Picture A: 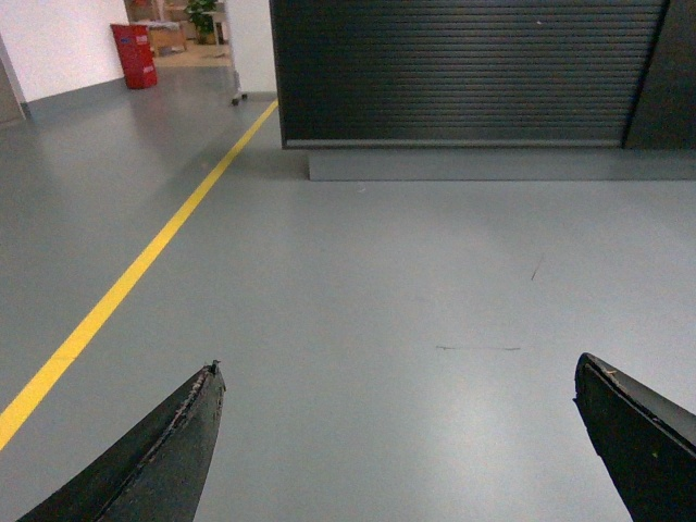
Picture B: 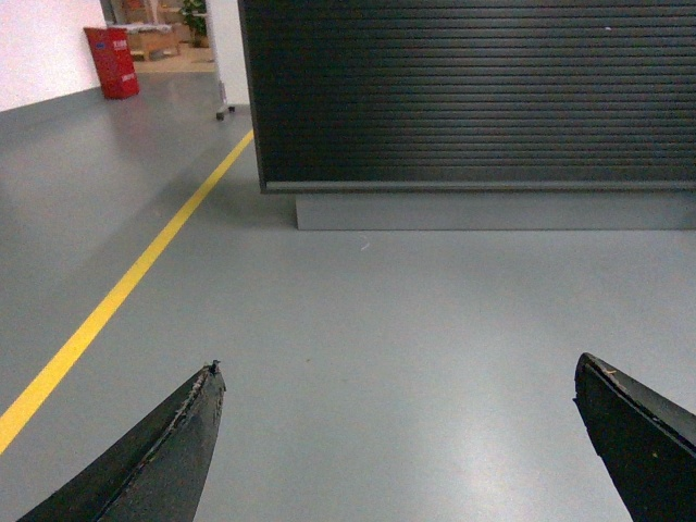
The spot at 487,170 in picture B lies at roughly 1.29 m from the camera.
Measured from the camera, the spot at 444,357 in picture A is 0.94 m away.
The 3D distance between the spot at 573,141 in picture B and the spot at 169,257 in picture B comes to 1.22 m.
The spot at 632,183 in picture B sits 1.30 m from the camera.
